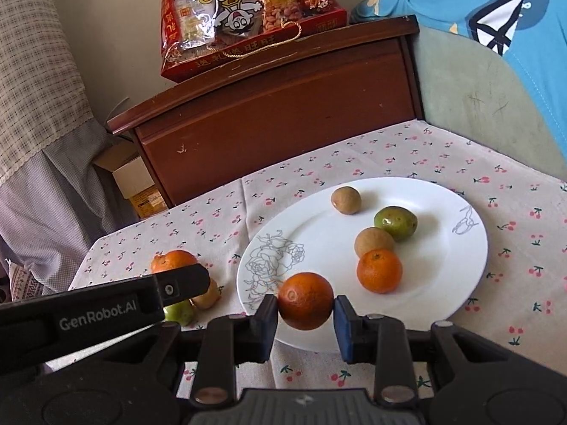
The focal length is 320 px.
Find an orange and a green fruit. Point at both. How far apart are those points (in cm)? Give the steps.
Orange: pixel (380, 267), depth ≈ 20.3 cm
Green fruit: pixel (398, 221), depth ≈ 23.8 cm
Offset in the image plane ≈ 3.9 cm
Depth offset = 23.8 - 20.3 = 3.5 cm
Total distance = √(offset in the image plane² + depth offset²) = √(3.9² + 3.5²) = 5.2 cm
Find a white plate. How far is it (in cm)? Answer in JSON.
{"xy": [443, 259], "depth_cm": 21.6}
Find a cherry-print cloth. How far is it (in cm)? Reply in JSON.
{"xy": [559, 294], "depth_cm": 15.7}
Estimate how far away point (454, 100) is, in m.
0.36
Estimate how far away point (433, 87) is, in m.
0.41
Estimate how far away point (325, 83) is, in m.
0.43
